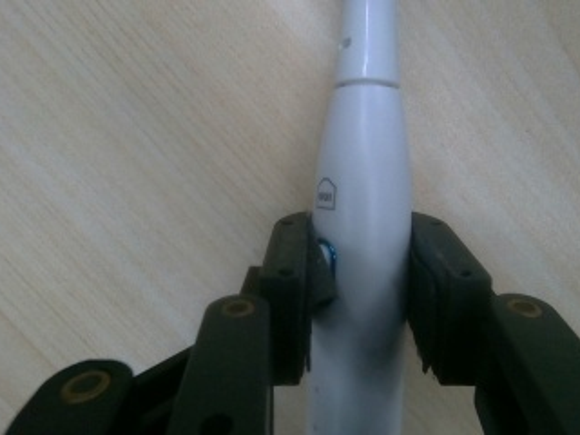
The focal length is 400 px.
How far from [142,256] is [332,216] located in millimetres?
67

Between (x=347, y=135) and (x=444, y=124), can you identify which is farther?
(x=444, y=124)

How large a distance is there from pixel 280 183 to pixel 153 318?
0.188ft

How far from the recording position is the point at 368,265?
81 mm

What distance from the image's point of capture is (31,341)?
12.9 centimetres

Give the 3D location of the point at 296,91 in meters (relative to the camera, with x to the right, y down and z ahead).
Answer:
(0.002, -0.036, 0.112)

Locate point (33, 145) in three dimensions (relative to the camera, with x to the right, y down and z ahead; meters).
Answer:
(-0.075, -0.021, 0.121)

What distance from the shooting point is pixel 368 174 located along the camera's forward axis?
80 millimetres

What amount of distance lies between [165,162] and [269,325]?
7.1cm

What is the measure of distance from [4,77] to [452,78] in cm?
12.8

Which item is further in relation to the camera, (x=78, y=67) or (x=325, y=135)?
(x=78, y=67)

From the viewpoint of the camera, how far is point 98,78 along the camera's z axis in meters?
0.117

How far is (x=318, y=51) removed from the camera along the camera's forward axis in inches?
4.34

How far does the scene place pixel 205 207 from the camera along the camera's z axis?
4.68 inches

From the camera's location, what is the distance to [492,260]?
0.371 ft

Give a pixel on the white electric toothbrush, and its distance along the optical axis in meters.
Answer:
(363, 225), 0.081 meters

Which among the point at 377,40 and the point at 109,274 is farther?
the point at 109,274

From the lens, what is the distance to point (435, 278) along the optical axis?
0.241 ft
